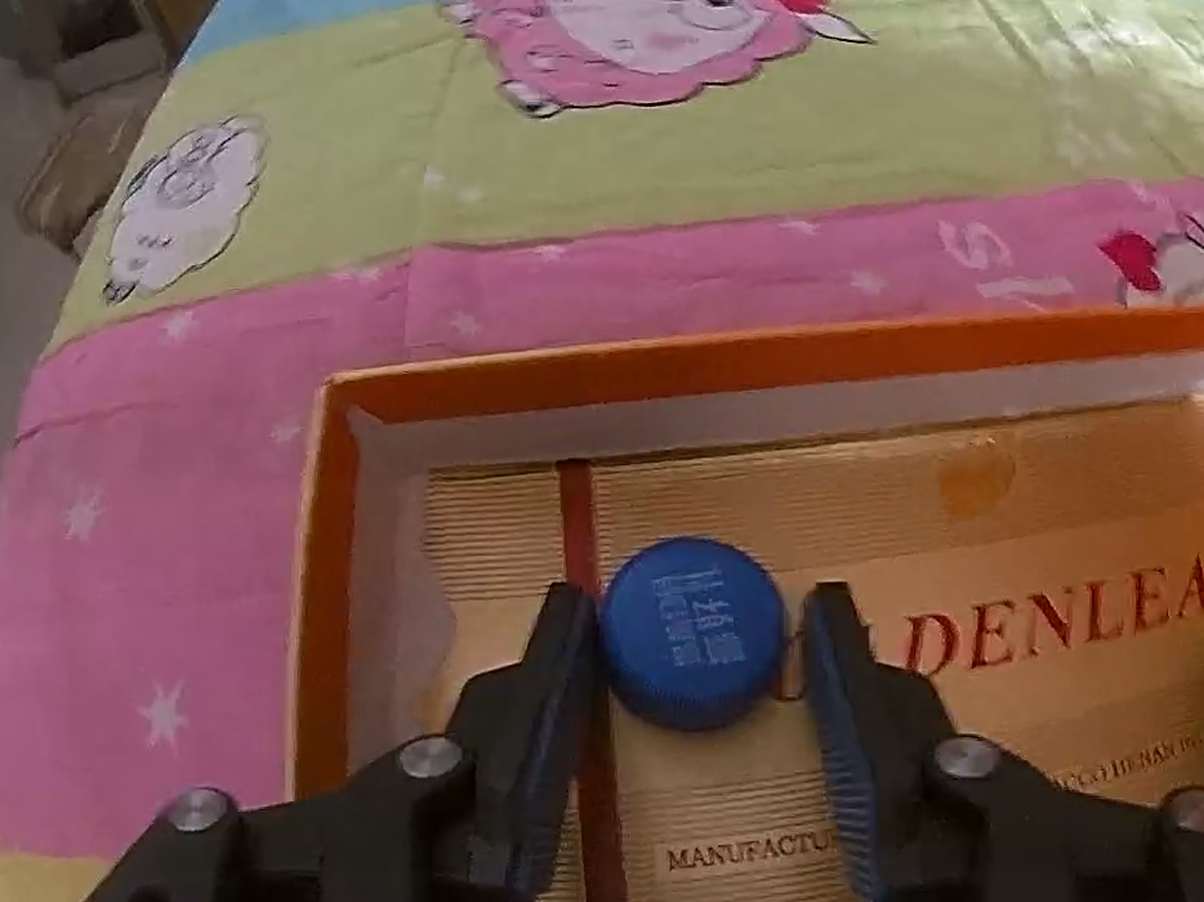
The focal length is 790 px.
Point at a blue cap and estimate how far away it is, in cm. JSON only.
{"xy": [695, 651], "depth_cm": 11.3}
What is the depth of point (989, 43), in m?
0.23
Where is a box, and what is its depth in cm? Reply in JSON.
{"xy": [843, 348], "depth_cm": 12.5}
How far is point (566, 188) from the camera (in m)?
0.18
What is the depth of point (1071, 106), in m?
0.21
